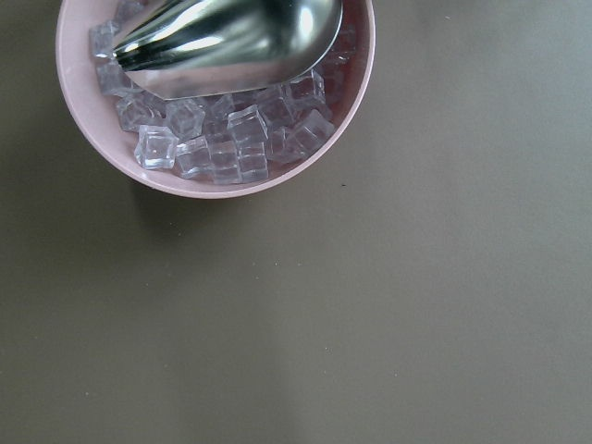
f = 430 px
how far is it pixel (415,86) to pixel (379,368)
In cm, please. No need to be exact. 23 cm or so.
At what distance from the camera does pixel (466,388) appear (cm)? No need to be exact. It's 33 cm away.
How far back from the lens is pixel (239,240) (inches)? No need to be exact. Depth: 14 in.
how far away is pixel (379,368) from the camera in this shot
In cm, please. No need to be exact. It's roughly 34 cm from the lens.
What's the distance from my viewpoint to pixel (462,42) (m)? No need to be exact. 0.35 m from the camera.
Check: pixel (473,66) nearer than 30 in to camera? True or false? true
